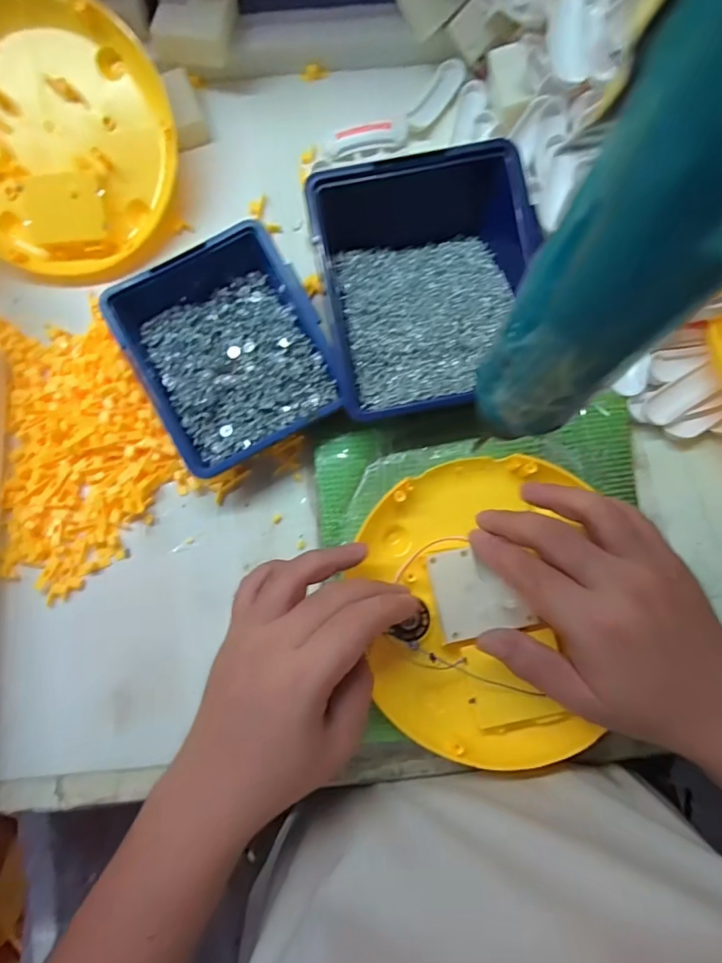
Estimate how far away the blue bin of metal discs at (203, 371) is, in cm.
33.9
